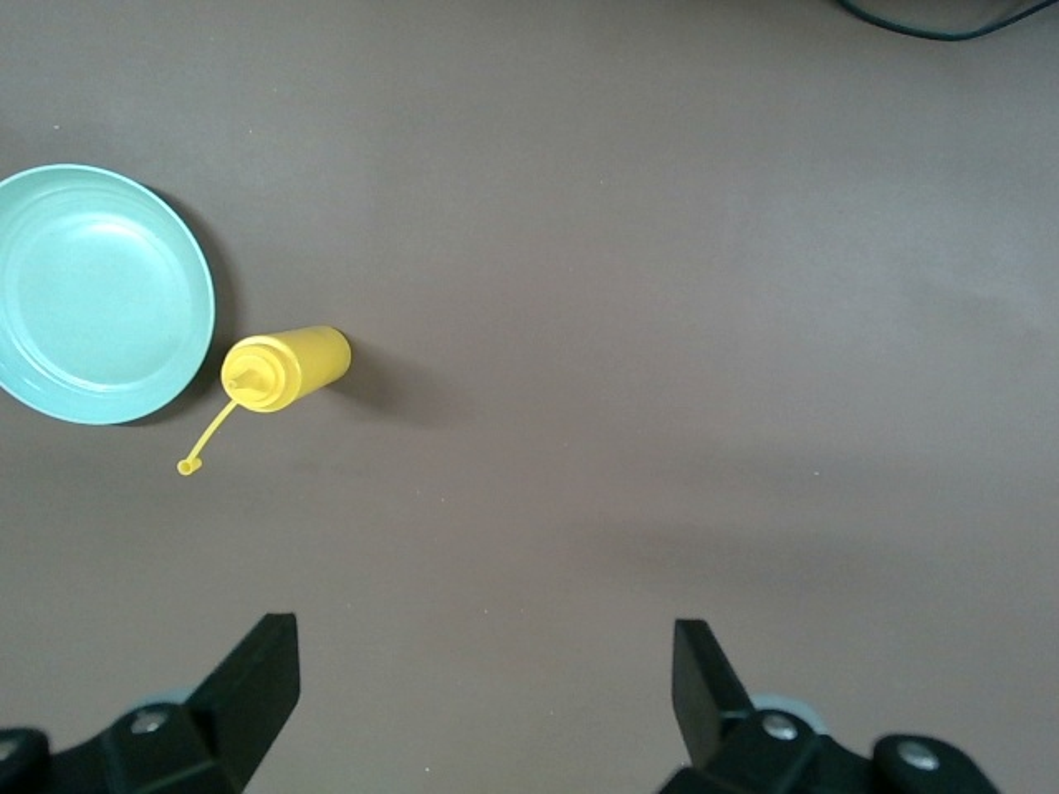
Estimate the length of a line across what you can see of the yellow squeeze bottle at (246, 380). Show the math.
Actual size ~ 4.3 cm
Edge pixels: (228, 352), (268, 413)
Size in the image = sqrt((268 - 228)**2 + (413 - 352)**2) = 73 px
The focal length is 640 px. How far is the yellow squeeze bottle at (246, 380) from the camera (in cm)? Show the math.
Depth = focal length * actual size / size in the image = 640 * 4.3 / 73 = 37.7 cm
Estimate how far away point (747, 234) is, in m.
0.52
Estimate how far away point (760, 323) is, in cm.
52.9
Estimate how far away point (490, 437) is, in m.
0.54
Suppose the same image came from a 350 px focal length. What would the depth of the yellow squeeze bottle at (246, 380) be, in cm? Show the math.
Depth = focal length * actual size / size in the image = 350 * 4.3 / 73 = 20.6 cm
